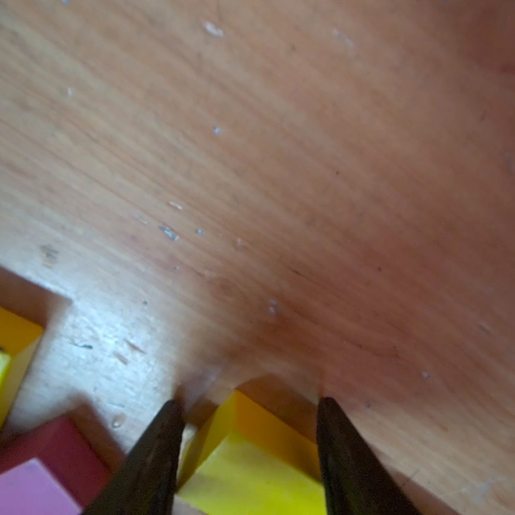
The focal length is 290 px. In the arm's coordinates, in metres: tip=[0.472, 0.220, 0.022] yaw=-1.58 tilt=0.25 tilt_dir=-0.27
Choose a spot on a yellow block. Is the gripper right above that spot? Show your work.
Yellow block: at (249, 464)
Spot straight below the gripper: (254, 418)
Error right in the image ≈ -0.002 m
Error up in the image ≈ -0.004 m
Image right, in the arm's axes = (cos(yaw), sin(yaw)) = (cos(-1.58), sin(-1.58)) = (-0.009, -1.000)
Image up, in the arm's axes = (-sin(yaw), cos(yaw)) = (1.000, -0.009)
Move = error right · image right + error up · image up = -0.002 · (-0.009, -1.000) + (-0.004) · (1.000, -0.009) = (-0.004, 0.002) m
Goal = tip + move = (0.472, 0.220) + (-0.004, 0.002) = (0.468, 0.222) m
Length of the move = √((-0.004)² + 0.002²) = 0.004 m
Lined up (within 0.02 m)? 0.004 < 0.02, so yes
